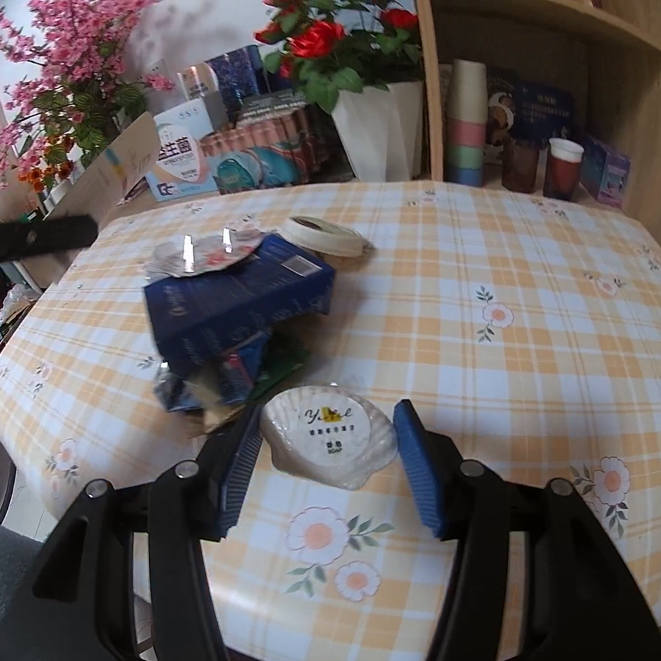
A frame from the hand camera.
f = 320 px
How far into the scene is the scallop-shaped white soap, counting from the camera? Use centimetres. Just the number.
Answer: 10.8
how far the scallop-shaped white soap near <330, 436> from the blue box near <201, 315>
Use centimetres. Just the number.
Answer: 14.9
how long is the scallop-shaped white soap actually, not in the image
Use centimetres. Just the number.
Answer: 5.1
